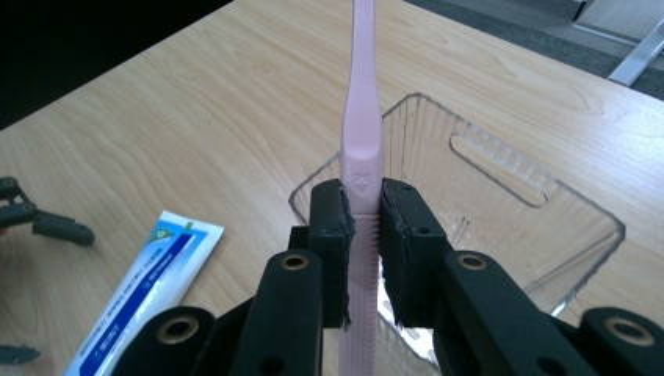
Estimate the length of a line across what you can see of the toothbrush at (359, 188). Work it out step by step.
Physical size: about 1.0 cm
Edge pixels: (345, 188), (381, 188)
Size in pixels = 381 - 345 = 36 px
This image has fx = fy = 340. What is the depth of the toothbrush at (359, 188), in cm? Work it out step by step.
Depth = focal length * physical size / size in pixels = 340 * 1.0 / 36 = 9.4 cm
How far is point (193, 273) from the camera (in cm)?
24.8
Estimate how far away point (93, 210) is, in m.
0.304
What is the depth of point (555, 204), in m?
0.148
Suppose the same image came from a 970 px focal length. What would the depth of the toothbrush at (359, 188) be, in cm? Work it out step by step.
Depth = focal length * physical size / size in pixels = 970 * 1.0 / 36 = 26.9 cm
